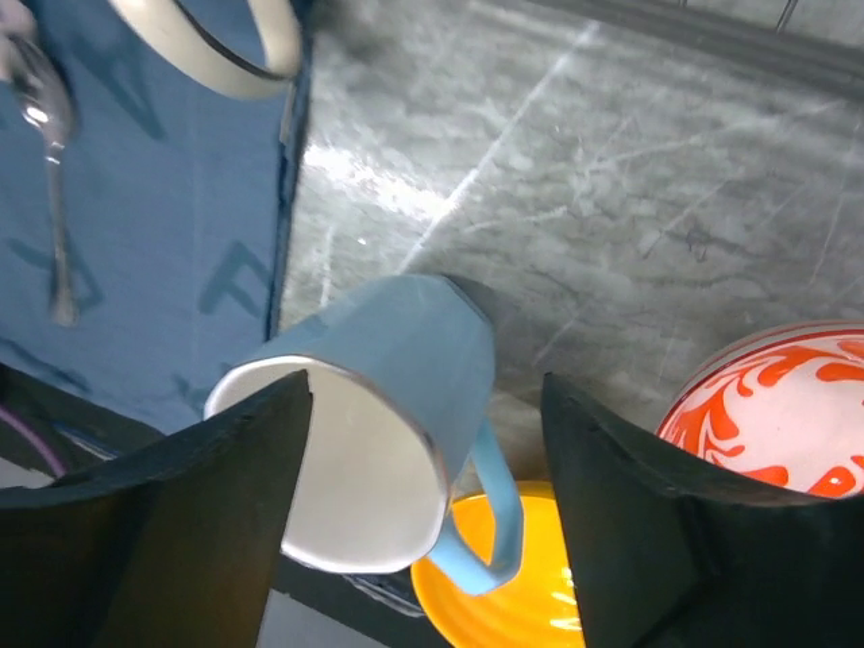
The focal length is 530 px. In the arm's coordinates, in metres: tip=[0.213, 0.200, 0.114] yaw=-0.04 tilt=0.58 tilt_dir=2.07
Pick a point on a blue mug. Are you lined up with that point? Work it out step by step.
Blue mug: at (397, 357)
Where the gripper would land: (506, 279)
Offset right in the image: about -0.013 m
Offset up in the image: about 0.001 m
Image right, in the arm's axes = (cos(yaw), sin(yaw)) = (cos(-0.04), sin(-0.04)) = (0.999, -0.040)
Image up, in the arm's axes = (-sin(yaw), cos(yaw)) = (0.040, 0.999)
Move = offset right * image right + offset up * image up = -0.013 * (0.999, -0.040) + 0.001 * (0.040, 0.999) = (-0.013, 0.002) m
Target = tip + move = (0.213, 0.200) + (-0.013, 0.002) = (0.200, 0.202) m
Length of the move = sqrt((-0.013)^2 + 0.002^2) = 0.013 m
Lined up (within 0.02 m)? 0.013 < 0.02, so yes
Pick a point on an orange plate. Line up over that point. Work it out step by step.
Orange plate: at (532, 610)
Where the gripper would land: (506, 279)
Offset right in the image: about 0.026 m
Offset up in the image: about -0.180 m
Image right, in the arm's axes = (cos(yaw), sin(yaw)) = (cos(-0.04), sin(-0.04)) = (0.999, -0.040)
Image up, in the arm's axes = (-sin(yaw), cos(yaw)) = (0.040, 0.999)
Move = offset right * image right + offset up * image up = 0.026 * (0.999, -0.040) + (-0.180) * (0.040, 0.999) = (0.019, -0.181) m
Target = tip + move = (0.213, 0.200) + (0.019, -0.181) = (0.232, 0.019) m
Length of the move = sqrt(0.019^2 + (-0.181)^2) = 0.182 m
Lined up to begin with (within 0.02 m)? 0.182 >= 0.02, so no
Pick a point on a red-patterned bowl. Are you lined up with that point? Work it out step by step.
Red-patterned bowl: at (770, 411)
Where the gripper would land: (506, 279)
Offset right in the image: about 0.113 m
Offset up in the image: about -0.042 m
Image right, in the arm's axes = (cos(yaw), sin(yaw)) = (cos(-0.04), sin(-0.04)) = (0.999, -0.040)
Image up, in the arm's axes = (-sin(yaw), cos(yaw)) = (0.040, 0.999)
Move = offset right * image right + offset up * image up = 0.113 * (0.999, -0.040) + (-0.042) * (0.040, 0.999) = (0.111, -0.046) m
Target = tip + move = (0.213, 0.200) + (0.111, -0.046) = (0.324, 0.154) m
Length of the move = sqrt(0.111^2 + (-0.046)^2) = 0.120 m
Lined up (within 0.02 m)? 0.120 >= 0.02, so no
